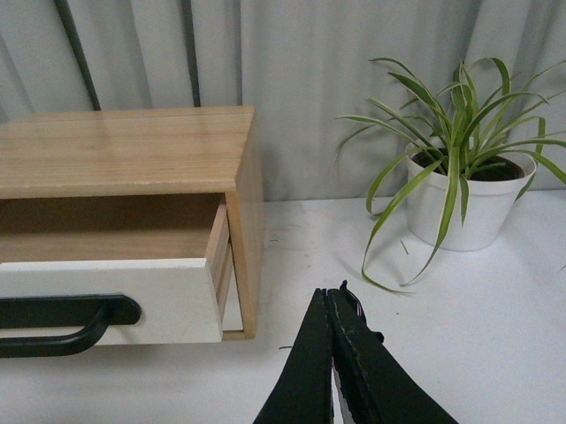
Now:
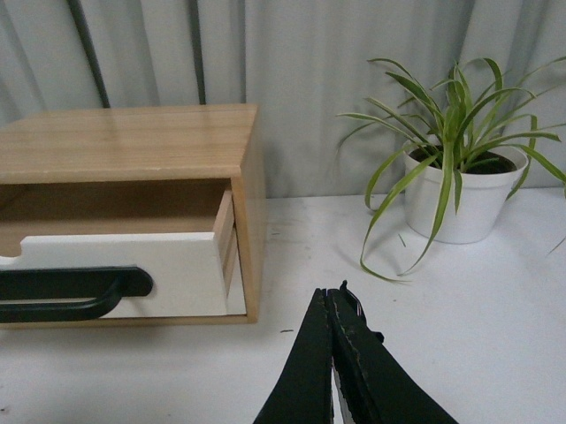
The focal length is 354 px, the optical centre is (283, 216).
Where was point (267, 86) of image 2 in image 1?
[264, 86]
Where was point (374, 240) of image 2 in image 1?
[376, 247]
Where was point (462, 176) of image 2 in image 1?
[469, 183]
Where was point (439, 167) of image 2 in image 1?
[445, 173]
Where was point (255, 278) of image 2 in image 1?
[252, 293]
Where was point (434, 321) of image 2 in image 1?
[439, 336]
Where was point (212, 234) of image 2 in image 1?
[204, 260]
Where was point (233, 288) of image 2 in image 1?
[228, 305]
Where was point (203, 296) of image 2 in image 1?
[196, 323]
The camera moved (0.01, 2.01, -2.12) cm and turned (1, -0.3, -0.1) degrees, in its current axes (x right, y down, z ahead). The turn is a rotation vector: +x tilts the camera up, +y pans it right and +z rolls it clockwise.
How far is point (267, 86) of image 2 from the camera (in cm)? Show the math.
Same point in image 1: (264, 86)
Lens distortion: small
With the camera's turn undone = (264, 86) rotated by (-1, 0.3, 0.1) degrees = (266, 93)
Disparity in y = 93 - 86 = 7 px, too small to triangulate
Estimated depth ≈ 59.5 cm
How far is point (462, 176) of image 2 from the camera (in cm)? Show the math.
Same point in image 1: (469, 183)
Lens distortion: small
With the camera's turn undone = (469, 183) rotated by (-1, 0.3, 0.1) degrees = (471, 189)
Disparity in y = 189 - 176 = 13 px
Pixels from centre = 189 - 216 = -27 px
Depth = (focal length * move down - pixels from centre * move ahead) / disparity = (354 * 2.01 - (-27) * (-2.12)) / 13 = (711.54 - 57.24) / 13 = 654.3 / 13 = 50.3 cm
